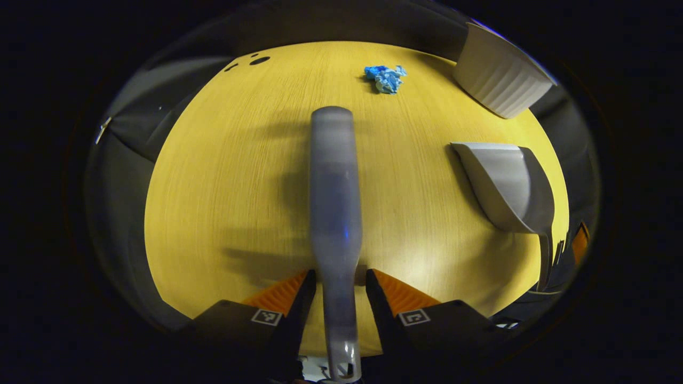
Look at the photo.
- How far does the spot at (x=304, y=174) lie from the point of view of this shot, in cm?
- 17.4 cm.
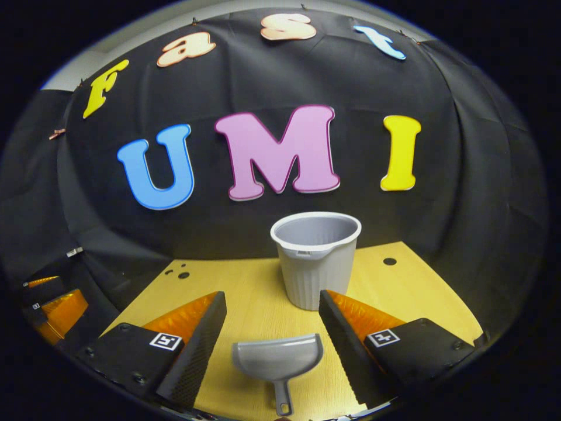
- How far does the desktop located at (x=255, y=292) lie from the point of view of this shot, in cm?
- 52.8 cm.
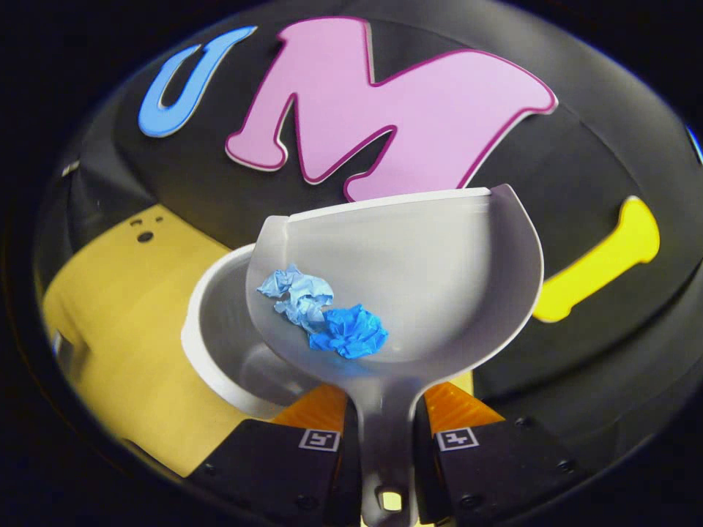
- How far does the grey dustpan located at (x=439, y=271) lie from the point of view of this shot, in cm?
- 15.2 cm.
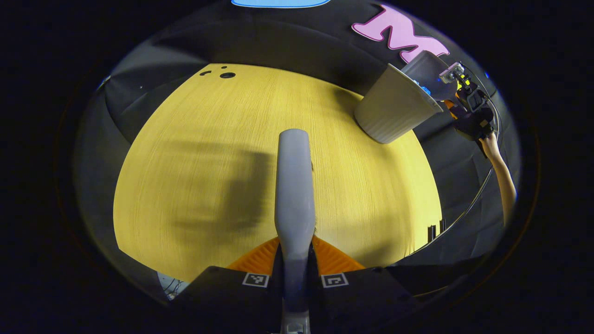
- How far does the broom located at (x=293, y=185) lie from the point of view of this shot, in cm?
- 12.9 cm.
